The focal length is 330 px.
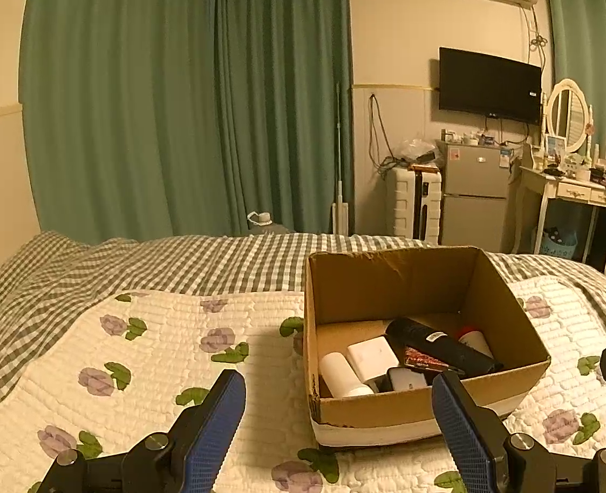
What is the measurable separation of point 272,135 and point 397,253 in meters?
2.029

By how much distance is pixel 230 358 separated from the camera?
37.7 cm

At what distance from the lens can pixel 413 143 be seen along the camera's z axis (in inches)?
66.87

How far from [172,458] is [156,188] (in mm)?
1629

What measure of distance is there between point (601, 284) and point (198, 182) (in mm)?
1975

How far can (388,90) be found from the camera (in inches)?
76.39

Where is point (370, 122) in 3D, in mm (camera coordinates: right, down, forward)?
(423, -817, 2037)

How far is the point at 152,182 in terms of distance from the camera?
146.9 cm

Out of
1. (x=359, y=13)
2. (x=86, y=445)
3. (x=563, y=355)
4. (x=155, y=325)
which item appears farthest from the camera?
(x=359, y=13)

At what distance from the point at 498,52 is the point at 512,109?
41.5cm

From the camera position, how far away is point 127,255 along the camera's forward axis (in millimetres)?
636

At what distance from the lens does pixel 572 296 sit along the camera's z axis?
1.262 feet

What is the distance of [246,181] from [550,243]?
2068mm

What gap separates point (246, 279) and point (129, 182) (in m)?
1.108

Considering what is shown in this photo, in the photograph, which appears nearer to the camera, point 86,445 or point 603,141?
point 86,445

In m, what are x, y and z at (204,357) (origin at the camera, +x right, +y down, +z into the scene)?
(-0.123, 0.132, 0.379)

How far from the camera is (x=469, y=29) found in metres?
1.641

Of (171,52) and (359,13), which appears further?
(359,13)

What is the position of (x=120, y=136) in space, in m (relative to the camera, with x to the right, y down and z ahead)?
(-0.786, -0.492, 1.222)

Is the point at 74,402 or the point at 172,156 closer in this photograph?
the point at 74,402

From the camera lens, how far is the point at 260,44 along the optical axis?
2008 millimetres

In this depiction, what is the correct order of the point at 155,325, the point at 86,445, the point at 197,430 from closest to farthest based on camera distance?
the point at 197,430 → the point at 86,445 → the point at 155,325

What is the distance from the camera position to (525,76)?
1.612 meters
